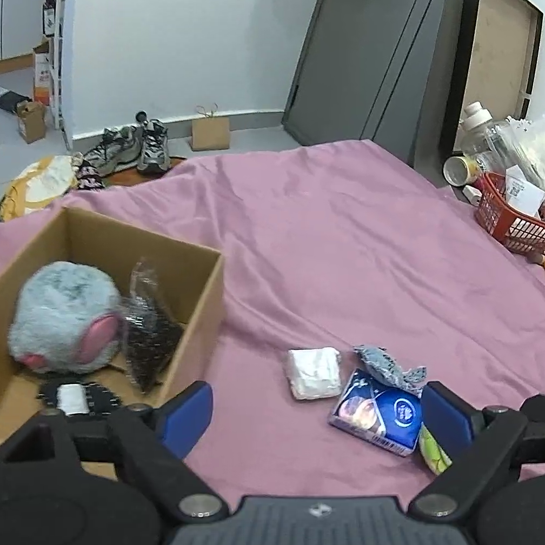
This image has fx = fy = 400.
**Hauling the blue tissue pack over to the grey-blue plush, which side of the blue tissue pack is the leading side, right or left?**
Left.

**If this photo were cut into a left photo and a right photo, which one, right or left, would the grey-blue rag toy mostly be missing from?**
Left.

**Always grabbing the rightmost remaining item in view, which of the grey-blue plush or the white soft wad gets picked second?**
The grey-blue plush.

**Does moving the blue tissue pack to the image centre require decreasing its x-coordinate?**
Yes.

